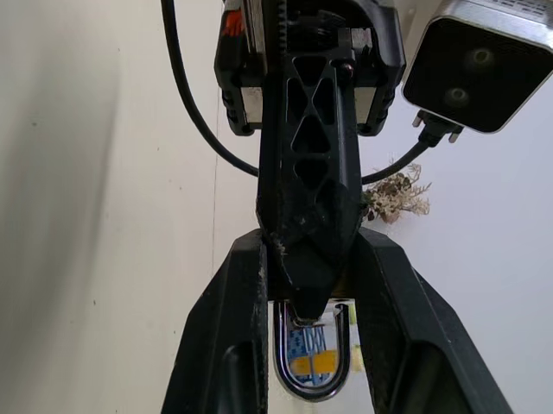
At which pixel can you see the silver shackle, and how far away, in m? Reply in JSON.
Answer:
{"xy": [282, 354], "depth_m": 0.085}

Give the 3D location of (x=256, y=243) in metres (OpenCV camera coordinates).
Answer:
(-0.004, 0.009, 0.080)

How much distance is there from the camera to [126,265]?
0.244 meters

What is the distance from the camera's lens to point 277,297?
0.268ft

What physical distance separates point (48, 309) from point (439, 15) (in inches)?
8.78

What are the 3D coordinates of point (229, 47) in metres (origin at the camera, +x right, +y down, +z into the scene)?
(-0.014, -0.050, 0.106)

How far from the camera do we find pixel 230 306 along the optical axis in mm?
64

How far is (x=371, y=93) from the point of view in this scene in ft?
0.369

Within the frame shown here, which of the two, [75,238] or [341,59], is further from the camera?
[75,238]

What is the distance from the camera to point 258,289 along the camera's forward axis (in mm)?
67

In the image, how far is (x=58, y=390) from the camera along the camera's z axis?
0.174m

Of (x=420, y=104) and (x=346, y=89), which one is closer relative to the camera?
(x=346, y=89)

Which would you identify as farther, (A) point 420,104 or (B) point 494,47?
(A) point 420,104

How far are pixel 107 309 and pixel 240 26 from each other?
0.637 feet

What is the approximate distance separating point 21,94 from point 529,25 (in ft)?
0.793

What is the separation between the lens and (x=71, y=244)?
0.203 metres

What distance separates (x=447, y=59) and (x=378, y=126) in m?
0.032

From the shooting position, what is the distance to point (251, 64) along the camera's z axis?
4.18 inches
